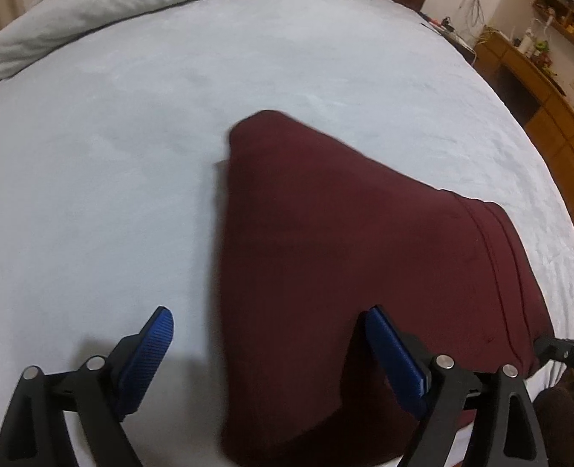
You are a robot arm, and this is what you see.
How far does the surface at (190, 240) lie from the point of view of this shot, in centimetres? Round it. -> About 19 centimetres.
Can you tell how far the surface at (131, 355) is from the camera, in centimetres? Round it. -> About 7 centimetres.
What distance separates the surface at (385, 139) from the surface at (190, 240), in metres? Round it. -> About 0.26 metres.
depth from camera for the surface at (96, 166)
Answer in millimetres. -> About 190 millimetres.
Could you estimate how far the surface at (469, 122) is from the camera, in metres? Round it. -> About 0.43 metres.
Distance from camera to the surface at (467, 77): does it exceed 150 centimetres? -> Nope.
